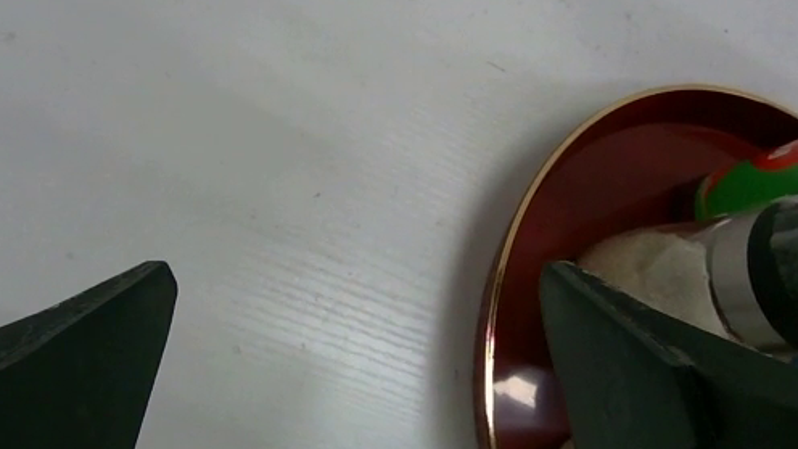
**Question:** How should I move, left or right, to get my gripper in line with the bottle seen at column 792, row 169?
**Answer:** right

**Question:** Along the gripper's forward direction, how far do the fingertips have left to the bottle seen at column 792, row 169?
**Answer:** 9.3 centimeters

